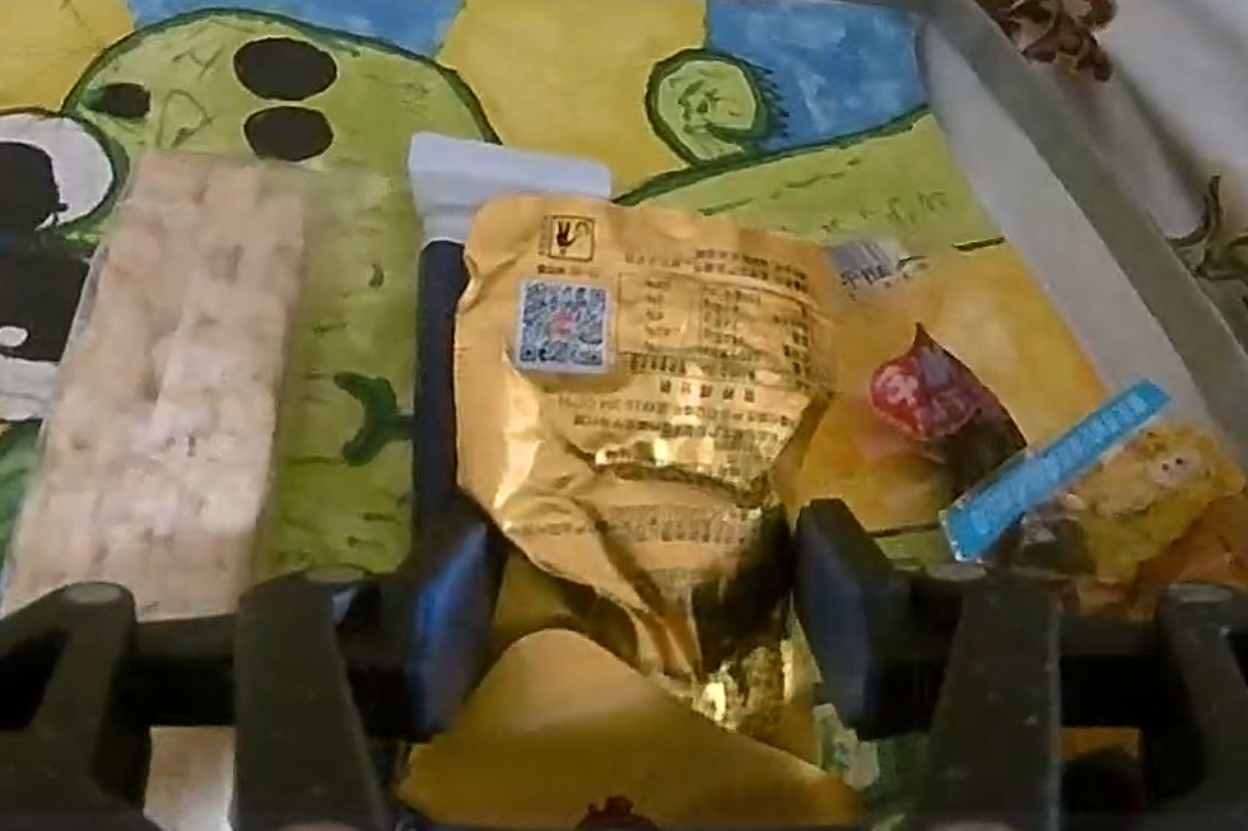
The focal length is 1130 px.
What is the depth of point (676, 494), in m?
0.146
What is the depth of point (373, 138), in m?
0.250
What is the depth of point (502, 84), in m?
0.273
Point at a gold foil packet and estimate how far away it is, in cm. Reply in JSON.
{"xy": [642, 361], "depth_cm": 15.4}
